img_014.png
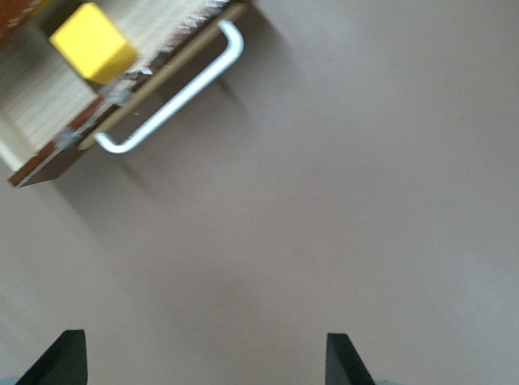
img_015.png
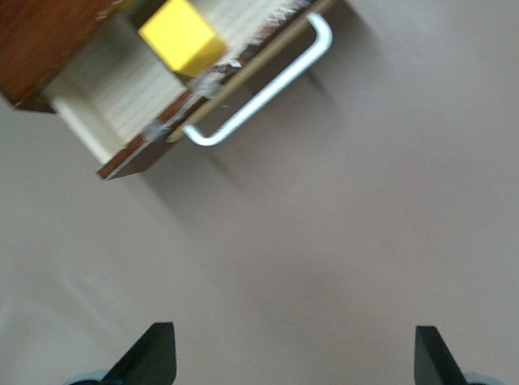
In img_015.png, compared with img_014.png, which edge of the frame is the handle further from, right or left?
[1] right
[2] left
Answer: [2]
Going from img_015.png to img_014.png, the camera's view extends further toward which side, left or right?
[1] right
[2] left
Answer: [1]
